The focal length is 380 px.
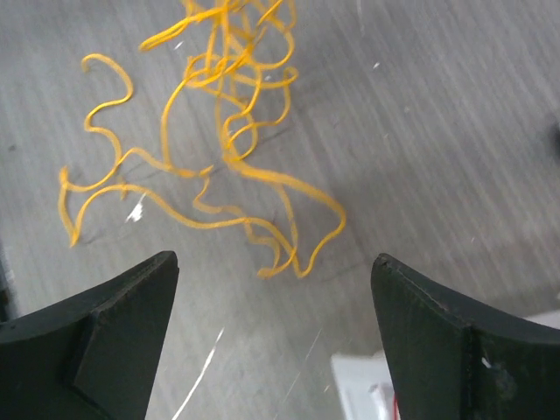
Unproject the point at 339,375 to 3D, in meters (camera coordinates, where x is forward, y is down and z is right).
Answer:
(0.198, 0.087, 0.031)

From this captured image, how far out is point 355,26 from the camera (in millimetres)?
258

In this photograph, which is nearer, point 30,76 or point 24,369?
point 24,369

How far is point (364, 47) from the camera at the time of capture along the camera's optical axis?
256mm

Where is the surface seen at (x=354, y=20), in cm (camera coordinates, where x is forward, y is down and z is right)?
(25.9, -12.9, 5.1)

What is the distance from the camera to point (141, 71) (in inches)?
10.56

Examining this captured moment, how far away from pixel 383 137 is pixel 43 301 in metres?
0.252

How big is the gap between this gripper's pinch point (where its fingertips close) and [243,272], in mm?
98

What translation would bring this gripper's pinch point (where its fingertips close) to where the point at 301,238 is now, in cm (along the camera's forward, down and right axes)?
(9.3, -0.2, 1.7)

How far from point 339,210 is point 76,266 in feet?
0.590

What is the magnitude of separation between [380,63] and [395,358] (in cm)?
19.9

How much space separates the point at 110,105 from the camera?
10.50 inches

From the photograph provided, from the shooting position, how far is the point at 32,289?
254 millimetres

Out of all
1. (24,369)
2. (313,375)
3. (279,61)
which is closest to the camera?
(24,369)

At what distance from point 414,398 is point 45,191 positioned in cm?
26.5

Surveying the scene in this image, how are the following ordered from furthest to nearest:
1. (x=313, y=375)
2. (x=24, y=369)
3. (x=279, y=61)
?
(x=279, y=61), (x=313, y=375), (x=24, y=369)

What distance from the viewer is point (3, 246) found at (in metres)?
0.261

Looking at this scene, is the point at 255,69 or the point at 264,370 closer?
the point at 264,370

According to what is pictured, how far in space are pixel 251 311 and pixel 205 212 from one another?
0.234ft

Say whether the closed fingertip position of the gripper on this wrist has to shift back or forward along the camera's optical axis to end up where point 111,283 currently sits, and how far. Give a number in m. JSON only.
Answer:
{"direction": "back", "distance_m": 0.041}

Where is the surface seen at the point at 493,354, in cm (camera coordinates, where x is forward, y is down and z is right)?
(6.6, 2.6, 3.8)

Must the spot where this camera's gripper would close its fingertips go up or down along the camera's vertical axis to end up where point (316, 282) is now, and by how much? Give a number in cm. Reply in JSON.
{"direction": "down", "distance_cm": 2.6}

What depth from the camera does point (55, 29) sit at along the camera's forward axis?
0.916 feet

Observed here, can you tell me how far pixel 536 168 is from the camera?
235mm

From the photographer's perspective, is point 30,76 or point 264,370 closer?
point 264,370

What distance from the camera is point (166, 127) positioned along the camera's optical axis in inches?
10.27
